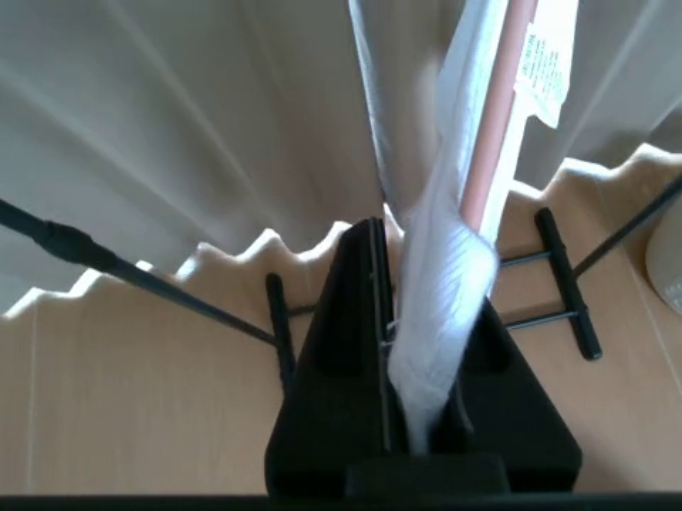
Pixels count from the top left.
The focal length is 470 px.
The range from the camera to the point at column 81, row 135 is seventy-two centimetres.
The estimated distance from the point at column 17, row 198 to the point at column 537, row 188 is one hundred eighteen centimetres.
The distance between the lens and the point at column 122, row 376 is one hundred thirty centimetres.
